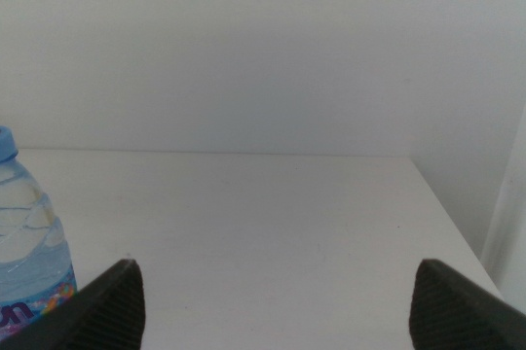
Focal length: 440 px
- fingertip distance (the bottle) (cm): 21.7
